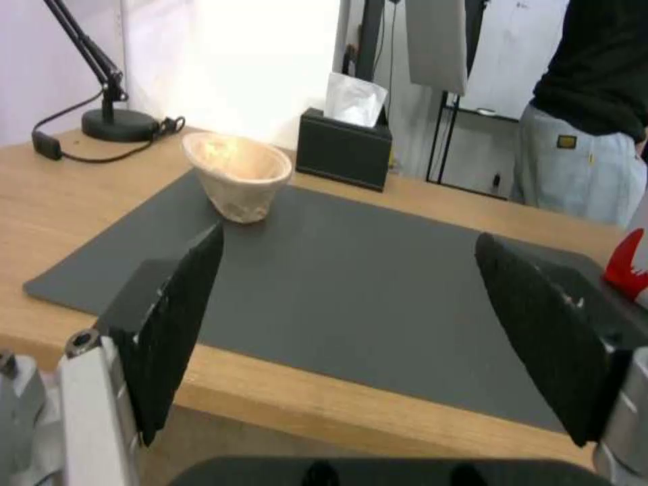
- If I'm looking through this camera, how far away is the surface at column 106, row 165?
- Its depth is about 579 mm.
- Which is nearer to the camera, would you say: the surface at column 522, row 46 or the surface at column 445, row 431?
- The surface at column 445, row 431 sits closer.
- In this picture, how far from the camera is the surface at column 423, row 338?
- 347 mm or so.
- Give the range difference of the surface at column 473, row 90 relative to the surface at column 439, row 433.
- It's 2424 mm farther away.
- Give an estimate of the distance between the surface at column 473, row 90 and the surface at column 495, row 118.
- Around 249 mm.
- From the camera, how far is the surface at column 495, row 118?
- I'd say 2682 mm.
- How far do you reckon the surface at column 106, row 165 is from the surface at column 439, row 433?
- About 615 mm.
